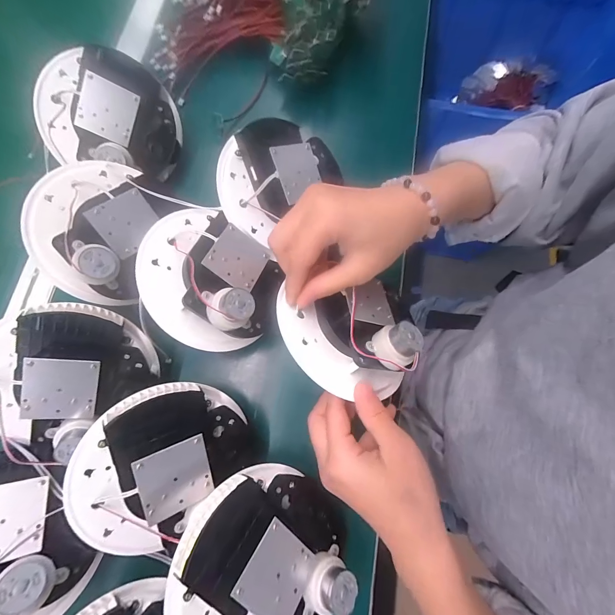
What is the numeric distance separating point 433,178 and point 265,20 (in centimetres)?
31.1

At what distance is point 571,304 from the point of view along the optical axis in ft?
0.651

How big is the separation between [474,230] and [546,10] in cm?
80.4

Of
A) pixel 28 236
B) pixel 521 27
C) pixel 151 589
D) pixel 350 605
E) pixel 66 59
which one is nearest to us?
pixel 350 605

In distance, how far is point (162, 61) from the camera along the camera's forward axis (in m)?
0.386

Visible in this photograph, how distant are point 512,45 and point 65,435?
1136 millimetres

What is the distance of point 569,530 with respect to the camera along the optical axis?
0.171 meters

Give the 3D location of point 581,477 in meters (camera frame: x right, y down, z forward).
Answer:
(0.148, 0.092, 0.169)

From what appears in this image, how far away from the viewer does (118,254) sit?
0.262 m

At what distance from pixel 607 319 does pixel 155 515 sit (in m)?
0.302

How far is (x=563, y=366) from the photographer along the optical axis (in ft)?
0.650

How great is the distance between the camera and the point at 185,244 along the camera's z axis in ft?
0.855

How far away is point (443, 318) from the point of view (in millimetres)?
393

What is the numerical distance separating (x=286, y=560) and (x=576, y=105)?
15.62 inches

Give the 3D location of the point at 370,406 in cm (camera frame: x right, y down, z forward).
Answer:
(4.4, 6.8, 21.5)

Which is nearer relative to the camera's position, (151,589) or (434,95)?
(151,589)

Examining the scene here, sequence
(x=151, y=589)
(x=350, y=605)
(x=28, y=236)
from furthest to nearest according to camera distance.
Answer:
1. (x=28, y=236)
2. (x=151, y=589)
3. (x=350, y=605)

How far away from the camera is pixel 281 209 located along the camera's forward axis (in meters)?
0.272

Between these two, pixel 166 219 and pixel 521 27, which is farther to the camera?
pixel 521 27

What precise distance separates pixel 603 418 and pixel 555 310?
0.071 metres

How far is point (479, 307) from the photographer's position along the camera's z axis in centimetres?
38.0

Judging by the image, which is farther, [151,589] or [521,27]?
[521,27]

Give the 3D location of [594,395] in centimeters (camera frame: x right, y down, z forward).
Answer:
(16.3, 5.0, 17.8)
